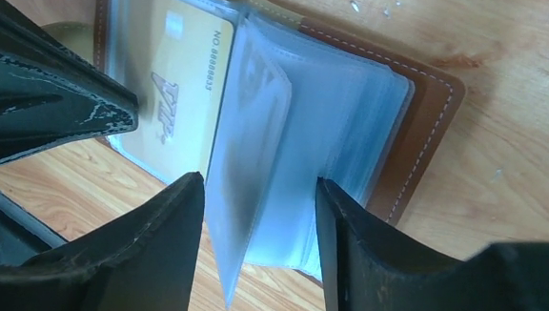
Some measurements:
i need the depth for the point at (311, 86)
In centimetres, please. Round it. Estimated at 13 cm.
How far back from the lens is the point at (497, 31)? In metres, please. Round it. Around 0.12 m.
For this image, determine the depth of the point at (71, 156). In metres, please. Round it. Around 0.24 m.
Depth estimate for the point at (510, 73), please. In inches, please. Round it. 5 in from the camera.
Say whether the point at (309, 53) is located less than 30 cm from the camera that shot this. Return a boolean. True
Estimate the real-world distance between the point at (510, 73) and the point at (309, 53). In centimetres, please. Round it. Just about 6 cm.
